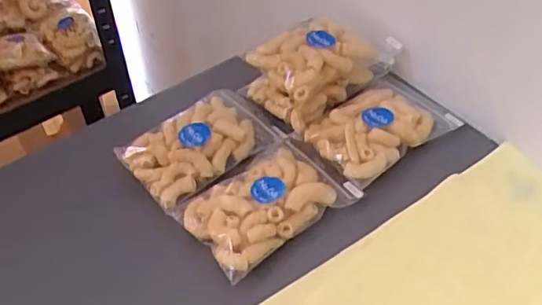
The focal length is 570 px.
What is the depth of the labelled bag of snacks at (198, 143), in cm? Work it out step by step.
Edge pixels: (137, 180), (248, 108)
Actual size ≈ 12.4 cm
Size in the image = √((248 - 137)² + (180 - 108)²) = 132 px
Distance = focal length · actual size / size in the image = 570 · 12.4 / 132 = 53.5 cm
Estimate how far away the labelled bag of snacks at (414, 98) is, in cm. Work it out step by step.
Edge pixels: (351, 181), (454, 115)
Actual size ≈ 11.5 cm
Size in the image = √((454 - 351)² + (181 - 115)²) = 122 px
Distance = focal length · actual size / size in the image = 570 · 11.5 / 122 = 53.7 cm
